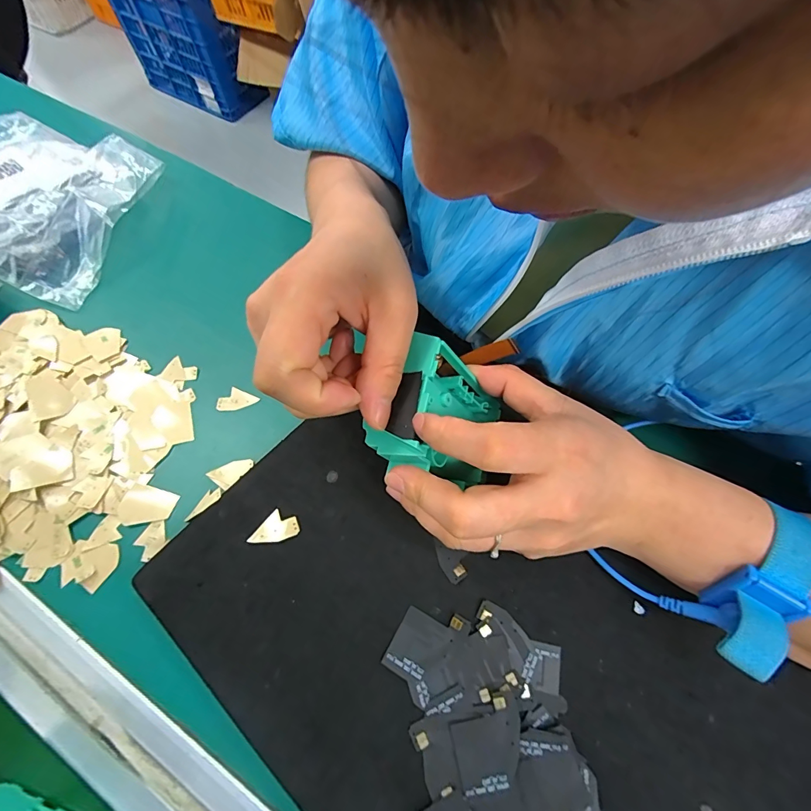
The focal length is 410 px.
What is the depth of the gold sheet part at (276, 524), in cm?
22.6
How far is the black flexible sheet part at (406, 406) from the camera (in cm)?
17.9
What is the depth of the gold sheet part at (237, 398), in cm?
27.1
